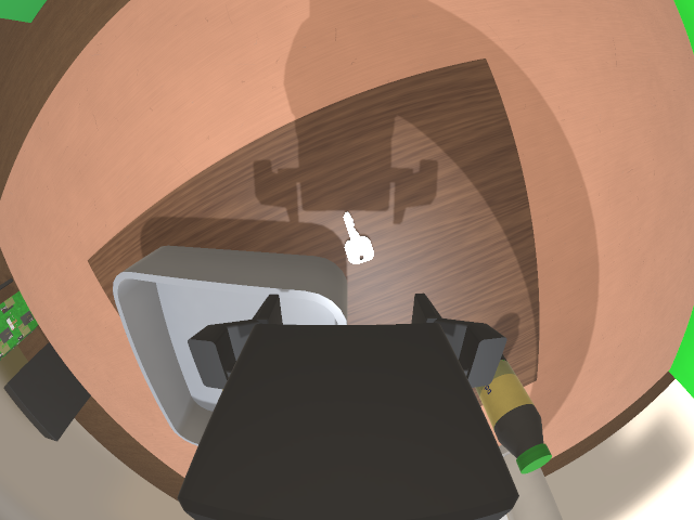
Operator: Is the bin located at (189, 310) less than 20 centimetres out from the lens? (yes/no)
Robot: no
Operator: What distance is the key located at (357, 244) from the camera at? Give it in cm. Leave out the unit.
Robot: 21.8
Operator: Tell me by how much the spot at pixel (87, 186) is farther from the camera than the spot at pixel (550, 98). Give it in cm. Leave out the unit.
Robot: 2.9
Operator: Guess how far the bottle located at (514, 418) is from the lens. Give it in cm. Leave out the unit.
Robot: 18.3
Operator: Report the depth value at the spot at pixel (505, 271). Give it in cm. Leave out the unit.
Robot: 22.9
Operator: Distance of the spot at pixel (349, 122) from camera < 8 centimetres? (yes/no)
Robot: no
Operator: depth of the spot at pixel (84, 395)
Give it in cm. Leave out the unit.
Robot: 108.9
